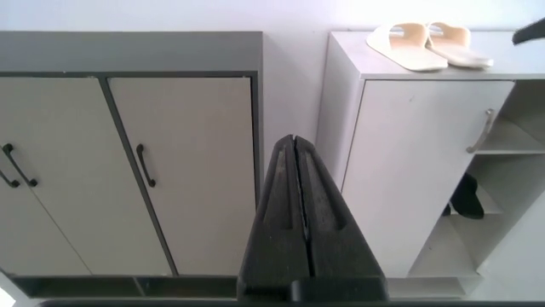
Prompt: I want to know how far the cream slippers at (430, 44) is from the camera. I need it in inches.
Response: 21.4in

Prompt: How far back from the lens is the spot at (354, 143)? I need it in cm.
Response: 53.8cm

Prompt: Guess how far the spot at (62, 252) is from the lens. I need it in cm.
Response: 78.8cm

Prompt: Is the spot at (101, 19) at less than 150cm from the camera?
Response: yep

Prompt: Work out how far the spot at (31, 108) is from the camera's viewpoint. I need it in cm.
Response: 51.2cm

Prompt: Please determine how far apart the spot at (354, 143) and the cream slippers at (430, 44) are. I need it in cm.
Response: 24.1cm

